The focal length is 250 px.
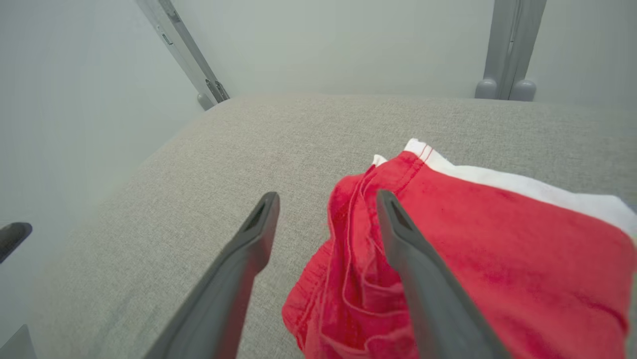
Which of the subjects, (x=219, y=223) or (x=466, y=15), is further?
(x=466, y=15)

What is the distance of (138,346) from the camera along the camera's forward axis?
20.2 cm

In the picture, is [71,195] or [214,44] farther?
[214,44]

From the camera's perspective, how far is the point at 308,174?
26.7 centimetres

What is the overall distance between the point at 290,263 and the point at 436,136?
0.191 m

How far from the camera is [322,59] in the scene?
700mm

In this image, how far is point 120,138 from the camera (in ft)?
2.529

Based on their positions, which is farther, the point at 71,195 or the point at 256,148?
the point at 71,195

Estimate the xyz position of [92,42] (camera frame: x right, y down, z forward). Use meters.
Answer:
(-0.646, -0.390, 0.672)

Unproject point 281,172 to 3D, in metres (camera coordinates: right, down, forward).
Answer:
(-0.041, -0.007, 0.281)

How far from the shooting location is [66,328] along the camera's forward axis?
247 mm

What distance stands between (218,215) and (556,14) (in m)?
0.607

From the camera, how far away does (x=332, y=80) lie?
736mm

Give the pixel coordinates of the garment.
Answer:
(473, 239)

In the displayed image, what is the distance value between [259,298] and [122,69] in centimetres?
90.1

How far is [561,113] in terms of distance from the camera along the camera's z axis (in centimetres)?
23.6

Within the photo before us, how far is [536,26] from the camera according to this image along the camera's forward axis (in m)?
0.409

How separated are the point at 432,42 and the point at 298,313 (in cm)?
58.8
